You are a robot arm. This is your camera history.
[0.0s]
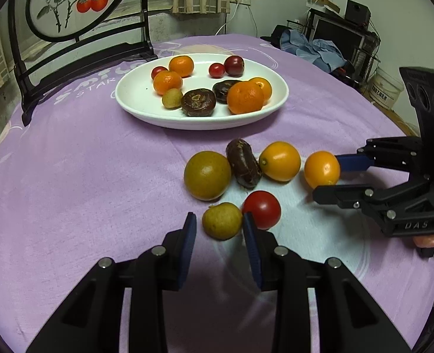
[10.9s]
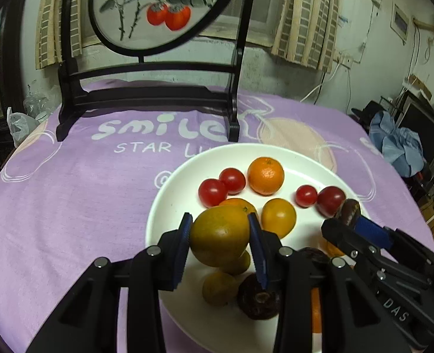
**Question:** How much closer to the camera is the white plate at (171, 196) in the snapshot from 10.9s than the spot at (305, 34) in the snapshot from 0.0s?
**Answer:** 867 millimetres

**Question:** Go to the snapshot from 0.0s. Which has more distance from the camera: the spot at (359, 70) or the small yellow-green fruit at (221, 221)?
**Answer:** the spot at (359, 70)

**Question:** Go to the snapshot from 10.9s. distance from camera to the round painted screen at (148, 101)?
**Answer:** about 308 millimetres

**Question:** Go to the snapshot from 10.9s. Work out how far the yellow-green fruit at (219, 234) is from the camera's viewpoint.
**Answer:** about 101 millimetres

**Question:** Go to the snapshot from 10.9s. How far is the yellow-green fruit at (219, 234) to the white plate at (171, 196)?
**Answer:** about 88 millimetres

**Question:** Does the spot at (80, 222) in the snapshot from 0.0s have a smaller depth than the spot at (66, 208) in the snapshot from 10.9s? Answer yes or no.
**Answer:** yes

